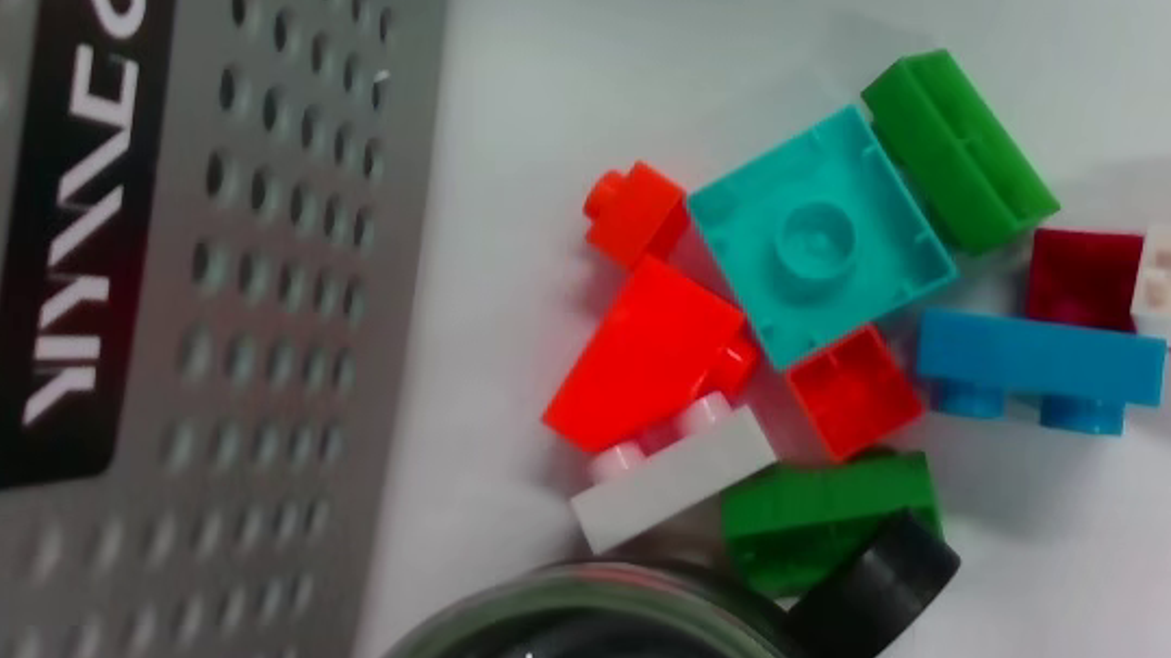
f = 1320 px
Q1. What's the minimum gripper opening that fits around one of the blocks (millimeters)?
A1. Best guess: 31 millimeters.

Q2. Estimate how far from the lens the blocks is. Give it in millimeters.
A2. Close to 205 millimeters.

